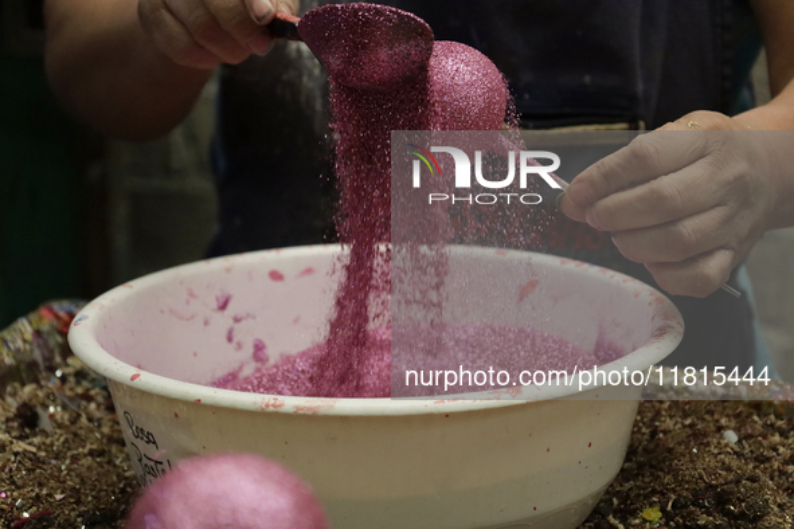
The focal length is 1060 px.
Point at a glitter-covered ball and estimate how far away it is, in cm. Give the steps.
Pixel: (465, 89)
Edge pixels: (439, 40), (485, 129)
Apparent size = sqrt((485 - 439)**2 + (129 - 40)**2) = 100 px
True size ~ 7.7 cm
Depth = focal length * true size / apparent size = 1060 * 7.7 / 100 = 81.6 cm
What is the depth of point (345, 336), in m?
0.900
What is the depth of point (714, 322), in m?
0.783
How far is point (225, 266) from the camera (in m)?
0.979
